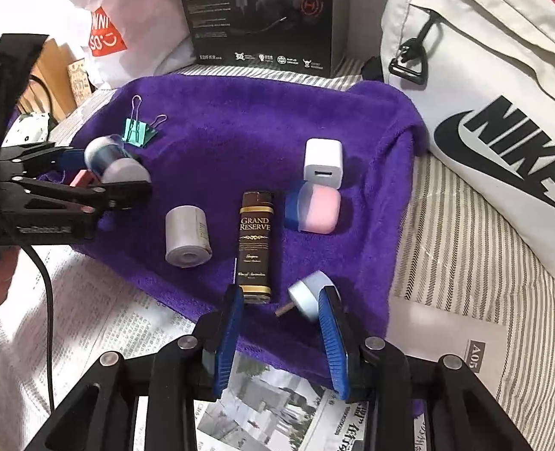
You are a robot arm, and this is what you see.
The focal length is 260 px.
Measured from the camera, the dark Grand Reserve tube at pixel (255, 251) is 16.4 centimetres away.
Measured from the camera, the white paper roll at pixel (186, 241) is 15.1 centimetres away.
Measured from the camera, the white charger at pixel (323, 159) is 17.8 centimetres away.
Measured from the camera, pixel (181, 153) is 23.2 centimetres away.
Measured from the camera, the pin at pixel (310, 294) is 13.5 centimetres away.
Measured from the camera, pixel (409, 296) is 15.3 centimetres away.
